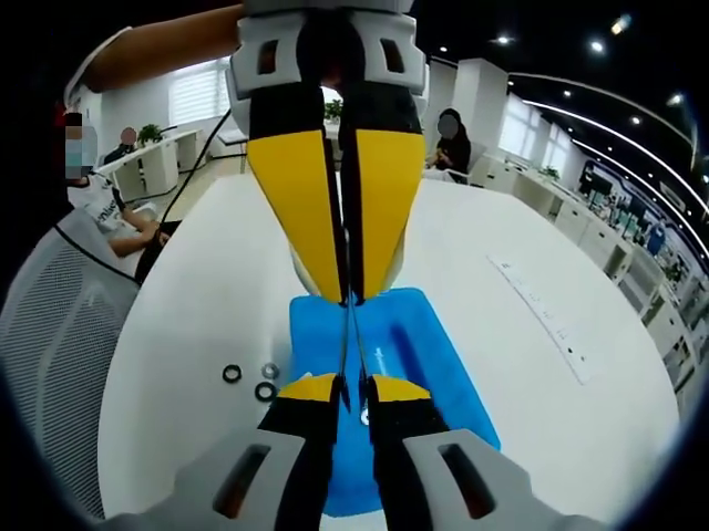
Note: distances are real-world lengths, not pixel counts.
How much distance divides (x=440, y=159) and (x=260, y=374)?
2353 mm

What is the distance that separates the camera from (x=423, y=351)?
0.20 m

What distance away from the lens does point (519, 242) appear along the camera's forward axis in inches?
18.33

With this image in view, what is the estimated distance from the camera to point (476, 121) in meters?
3.18

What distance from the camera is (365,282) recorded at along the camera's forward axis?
6.2 cm

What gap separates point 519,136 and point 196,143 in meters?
6.22

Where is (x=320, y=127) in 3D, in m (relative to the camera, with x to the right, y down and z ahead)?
(-0.010, -0.039, 0.054)

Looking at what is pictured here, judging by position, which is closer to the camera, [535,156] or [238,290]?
[238,290]

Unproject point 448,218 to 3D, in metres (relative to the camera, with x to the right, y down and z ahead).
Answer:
(0.206, -0.119, 0.496)

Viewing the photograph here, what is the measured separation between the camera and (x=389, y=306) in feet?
0.72

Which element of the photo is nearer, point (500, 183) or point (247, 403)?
point (247, 403)

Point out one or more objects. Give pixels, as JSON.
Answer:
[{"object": "tweezers", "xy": [345, 356]}]

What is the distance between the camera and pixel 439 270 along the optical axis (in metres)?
0.34

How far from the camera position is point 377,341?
0.23m

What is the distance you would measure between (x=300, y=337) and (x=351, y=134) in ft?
0.60

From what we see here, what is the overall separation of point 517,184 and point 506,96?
99.91 inches

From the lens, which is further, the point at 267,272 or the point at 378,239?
the point at 267,272

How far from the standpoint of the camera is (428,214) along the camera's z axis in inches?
19.45
